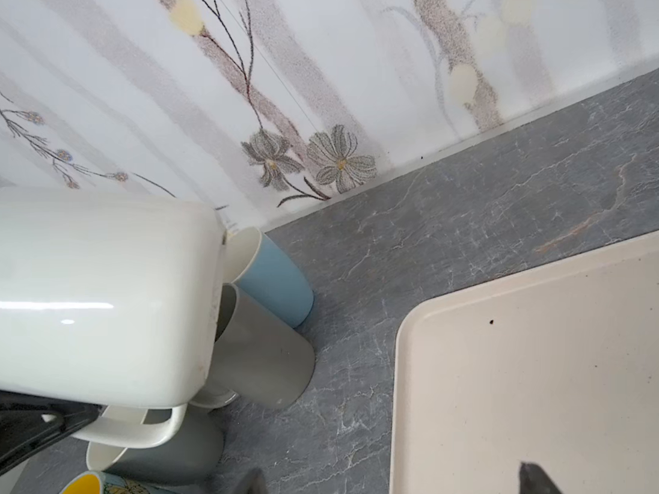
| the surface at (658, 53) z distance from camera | 39.7 centimeters |
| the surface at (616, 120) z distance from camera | 36.5 centimeters |
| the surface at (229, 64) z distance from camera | 55.0 centimeters |
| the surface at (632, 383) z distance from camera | 23.6 centimeters |
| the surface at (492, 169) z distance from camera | 43.6 centimeters |
